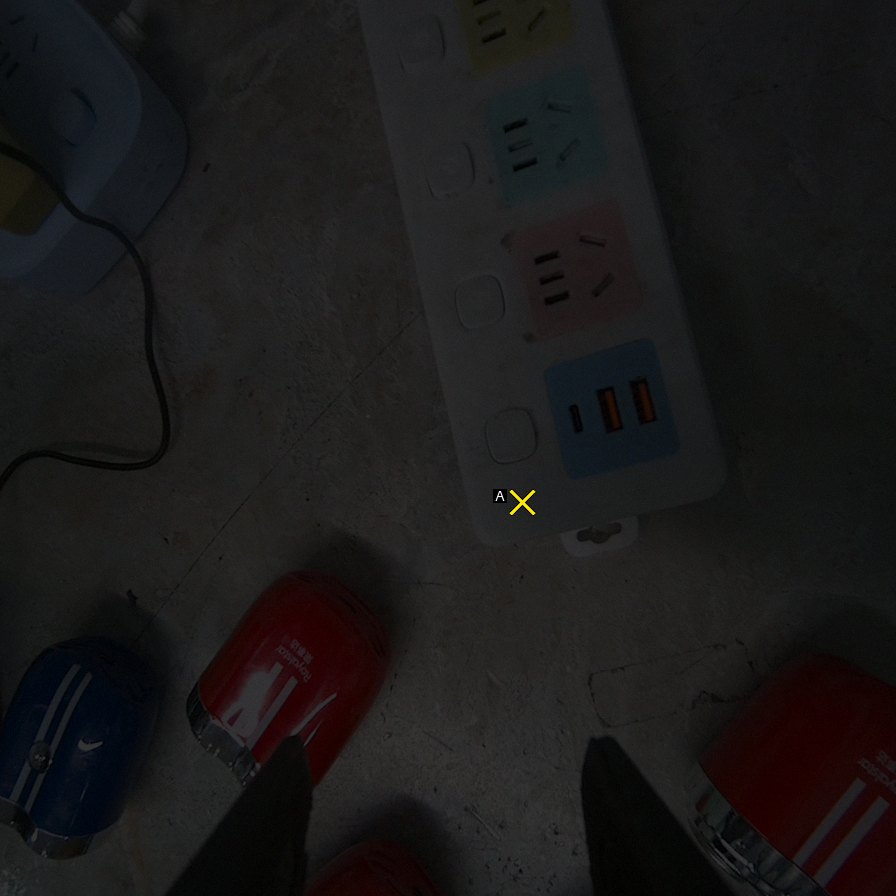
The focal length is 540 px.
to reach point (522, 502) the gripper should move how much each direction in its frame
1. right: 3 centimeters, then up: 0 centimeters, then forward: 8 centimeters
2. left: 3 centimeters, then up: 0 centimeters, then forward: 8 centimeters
1
